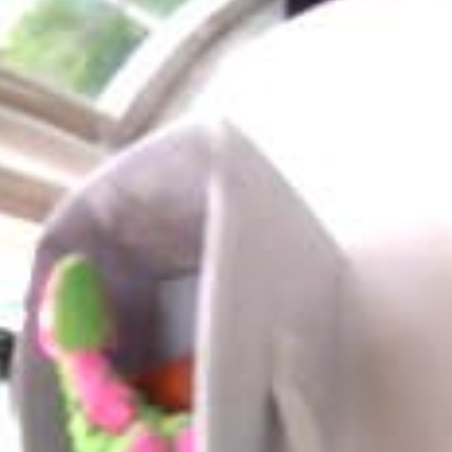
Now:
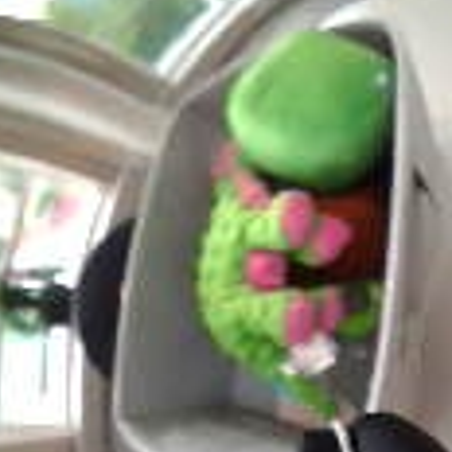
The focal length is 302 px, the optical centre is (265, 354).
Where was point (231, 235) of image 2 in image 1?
out of view
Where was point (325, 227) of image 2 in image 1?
out of view
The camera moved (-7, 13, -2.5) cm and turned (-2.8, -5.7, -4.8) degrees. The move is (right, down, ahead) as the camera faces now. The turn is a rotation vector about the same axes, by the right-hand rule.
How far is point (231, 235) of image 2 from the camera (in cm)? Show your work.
Match in image 1: out of view, so can't triangulate
Estimated depth ~ 20.3 cm
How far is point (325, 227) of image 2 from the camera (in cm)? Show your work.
Match in image 1: out of view, so can't triangulate
Estimated depth ~ 18.7 cm
